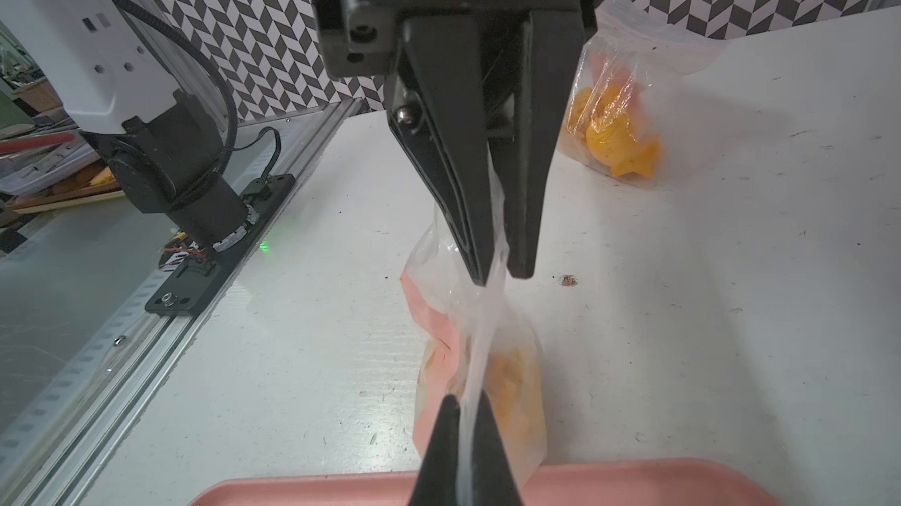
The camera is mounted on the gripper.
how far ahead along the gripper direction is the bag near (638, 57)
Close to 24.3cm.
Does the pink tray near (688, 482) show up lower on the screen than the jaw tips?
Yes.
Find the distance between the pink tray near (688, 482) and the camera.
The depth is 15.3cm.
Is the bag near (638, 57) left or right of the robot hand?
The bag near (638, 57)? right.
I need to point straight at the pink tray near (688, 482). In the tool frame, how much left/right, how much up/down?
You'd move 10.8cm to the right and 8.1cm down.
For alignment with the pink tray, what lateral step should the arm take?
10.8cm to the right, roughly.
